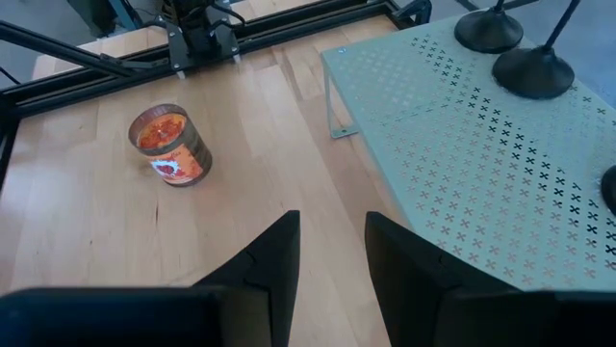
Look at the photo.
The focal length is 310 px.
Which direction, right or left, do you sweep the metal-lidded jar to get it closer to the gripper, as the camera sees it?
Right.

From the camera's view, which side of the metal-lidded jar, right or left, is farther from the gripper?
Left.

